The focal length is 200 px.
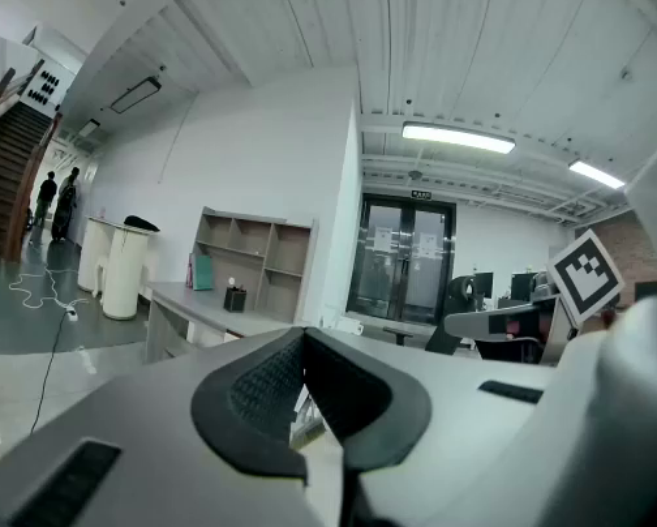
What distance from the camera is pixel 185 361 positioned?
0.065m

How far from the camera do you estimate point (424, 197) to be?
3.046 metres

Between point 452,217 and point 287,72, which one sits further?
point 452,217

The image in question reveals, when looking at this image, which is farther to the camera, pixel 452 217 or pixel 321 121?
pixel 452 217

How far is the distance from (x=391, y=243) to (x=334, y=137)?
281.8cm

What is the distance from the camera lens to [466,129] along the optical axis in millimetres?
1451

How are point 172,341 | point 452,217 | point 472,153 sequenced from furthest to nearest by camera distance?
point 452,217 → point 472,153 → point 172,341

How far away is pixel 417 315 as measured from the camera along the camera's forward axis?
365.3 cm

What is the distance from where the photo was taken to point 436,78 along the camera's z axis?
133.0 cm

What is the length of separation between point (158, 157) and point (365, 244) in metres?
3.623

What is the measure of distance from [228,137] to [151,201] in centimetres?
113.0

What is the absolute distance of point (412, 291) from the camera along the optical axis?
3678 millimetres

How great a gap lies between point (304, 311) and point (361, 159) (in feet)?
7.797

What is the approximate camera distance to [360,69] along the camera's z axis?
1370 millimetres

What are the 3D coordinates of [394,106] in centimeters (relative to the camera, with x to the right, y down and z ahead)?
(80.8, -174.3, 179.2)

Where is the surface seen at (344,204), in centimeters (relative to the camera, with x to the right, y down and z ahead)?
(13.2, -45.7, 148.3)

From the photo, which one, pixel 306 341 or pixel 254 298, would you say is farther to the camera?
pixel 254 298

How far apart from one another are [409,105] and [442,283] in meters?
3.088

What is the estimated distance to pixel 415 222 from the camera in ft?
12.172

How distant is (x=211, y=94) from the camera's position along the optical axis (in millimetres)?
1520

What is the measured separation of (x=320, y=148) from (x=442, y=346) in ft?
5.414

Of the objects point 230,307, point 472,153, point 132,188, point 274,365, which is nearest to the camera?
point 274,365

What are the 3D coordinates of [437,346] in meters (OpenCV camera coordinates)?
(0.792, 0.611, 1.344)
